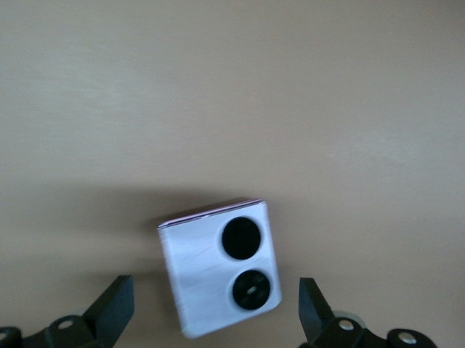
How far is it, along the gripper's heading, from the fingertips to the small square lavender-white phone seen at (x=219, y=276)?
0.7 centimetres.

